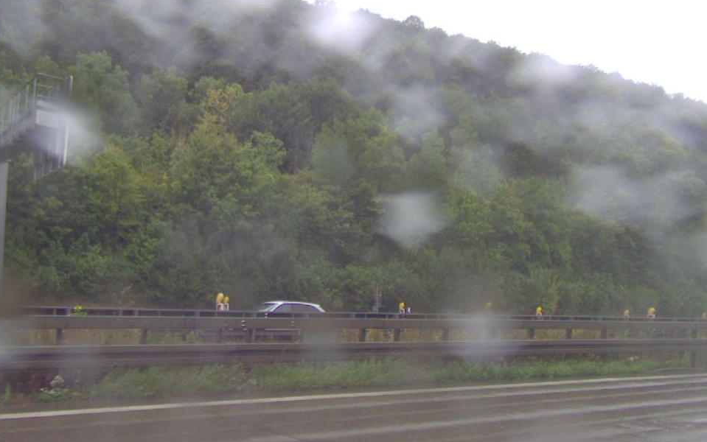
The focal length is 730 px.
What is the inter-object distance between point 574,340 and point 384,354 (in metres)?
5.82

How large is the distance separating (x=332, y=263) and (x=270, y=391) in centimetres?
3407

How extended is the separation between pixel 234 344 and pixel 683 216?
69796 mm

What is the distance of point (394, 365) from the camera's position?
1333 cm

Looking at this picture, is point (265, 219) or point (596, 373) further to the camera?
point (265, 219)

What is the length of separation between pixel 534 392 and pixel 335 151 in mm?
37387

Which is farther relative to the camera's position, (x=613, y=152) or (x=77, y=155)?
(x=613, y=152)

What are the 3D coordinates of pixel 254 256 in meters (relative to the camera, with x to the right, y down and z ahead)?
(-5.76, 1.96, 41.82)

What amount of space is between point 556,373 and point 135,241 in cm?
2696

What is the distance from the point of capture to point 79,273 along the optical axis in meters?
34.5

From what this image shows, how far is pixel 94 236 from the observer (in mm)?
37331

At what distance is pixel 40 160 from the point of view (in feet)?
89.2

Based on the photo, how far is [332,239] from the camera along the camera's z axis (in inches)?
1783

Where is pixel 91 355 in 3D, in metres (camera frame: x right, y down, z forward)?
(-3.74, 1.83, 9.87)

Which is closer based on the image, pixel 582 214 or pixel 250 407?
pixel 250 407

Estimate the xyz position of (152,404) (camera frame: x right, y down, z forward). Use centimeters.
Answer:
(-288, 254, 1002)

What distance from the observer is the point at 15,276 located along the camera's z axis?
106ft

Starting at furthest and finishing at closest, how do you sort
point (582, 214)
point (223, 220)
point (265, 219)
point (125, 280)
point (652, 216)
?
point (652, 216) > point (582, 214) > point (265, 219) > point (223, 220) > point (125, 280)

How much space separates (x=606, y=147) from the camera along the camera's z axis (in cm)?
6898

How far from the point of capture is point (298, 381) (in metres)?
11.7

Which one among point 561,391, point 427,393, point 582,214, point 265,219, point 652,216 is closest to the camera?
point 427,393

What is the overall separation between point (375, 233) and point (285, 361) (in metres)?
39.4

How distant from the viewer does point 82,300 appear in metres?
34.8
